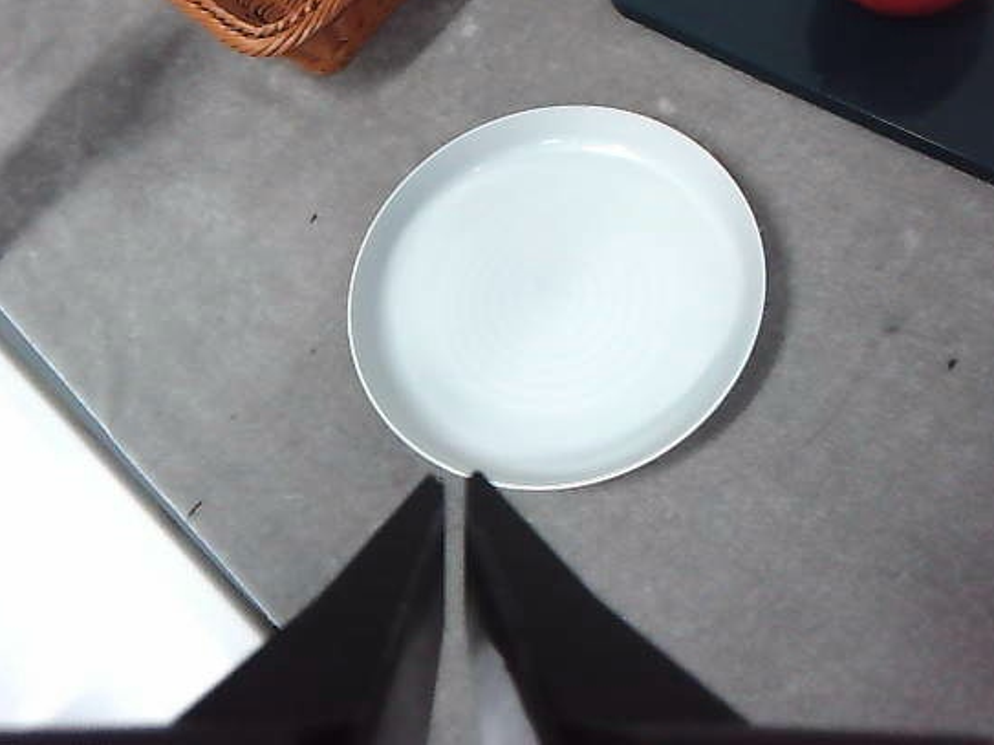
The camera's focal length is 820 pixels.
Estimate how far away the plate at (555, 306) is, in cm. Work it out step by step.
True size ≈ 18.3 cm
Edge pixels: (348, 297), (764, 297)
Size in the image = 764 − 348 = 416 px
Depth = focal length × true size / size in the image = 820 × 18.3 / 416 = 36.1 cm
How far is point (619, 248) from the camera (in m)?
0.373
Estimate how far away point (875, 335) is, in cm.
33.0
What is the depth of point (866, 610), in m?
0.294
